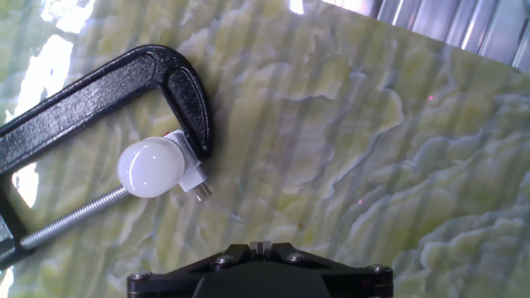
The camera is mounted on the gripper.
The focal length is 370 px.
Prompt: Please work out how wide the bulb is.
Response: 5.5 cm

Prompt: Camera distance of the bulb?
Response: 31.2 cm

